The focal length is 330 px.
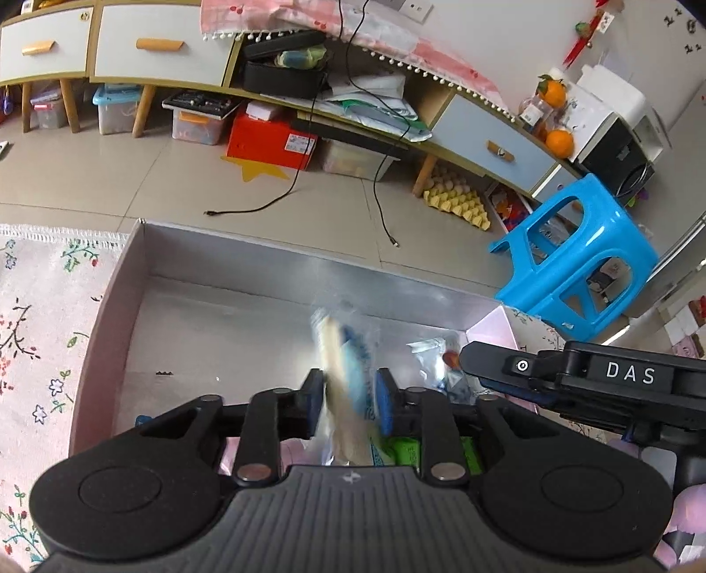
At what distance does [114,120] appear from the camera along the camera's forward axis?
0.630 meters

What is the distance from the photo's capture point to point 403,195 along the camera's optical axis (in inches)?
39.45

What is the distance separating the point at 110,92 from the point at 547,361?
1.021 m

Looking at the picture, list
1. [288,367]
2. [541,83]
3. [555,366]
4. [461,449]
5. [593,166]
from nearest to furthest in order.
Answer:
[461,449], [555,366], [288,367], [541,83], [593,166]

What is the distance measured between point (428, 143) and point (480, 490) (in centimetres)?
92.3

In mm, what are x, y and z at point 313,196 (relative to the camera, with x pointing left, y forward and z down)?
(93, 820, -266)

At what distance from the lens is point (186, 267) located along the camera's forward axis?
0.168 meters

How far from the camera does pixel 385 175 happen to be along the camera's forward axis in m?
1.026

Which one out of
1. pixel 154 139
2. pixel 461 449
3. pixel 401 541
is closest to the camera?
pixel 401 541

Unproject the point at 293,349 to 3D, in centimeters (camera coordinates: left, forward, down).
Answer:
(3.3, 19.0, 2.9)

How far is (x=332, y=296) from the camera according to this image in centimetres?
20.7

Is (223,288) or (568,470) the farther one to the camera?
(223,288)

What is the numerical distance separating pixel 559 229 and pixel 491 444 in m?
1.290

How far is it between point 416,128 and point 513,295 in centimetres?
52.5

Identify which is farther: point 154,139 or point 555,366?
point 154,139

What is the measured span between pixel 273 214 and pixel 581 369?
0.719 m

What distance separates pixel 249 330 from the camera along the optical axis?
0.183m

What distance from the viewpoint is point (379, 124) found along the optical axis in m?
0.736

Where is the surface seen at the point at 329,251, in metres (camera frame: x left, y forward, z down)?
(0.046, 0.737, -0.110)

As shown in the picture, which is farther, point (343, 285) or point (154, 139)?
point (154, 139)

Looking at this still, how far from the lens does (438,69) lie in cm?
65.3

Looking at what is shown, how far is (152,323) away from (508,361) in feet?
0.598

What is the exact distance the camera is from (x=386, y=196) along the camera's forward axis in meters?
0.957
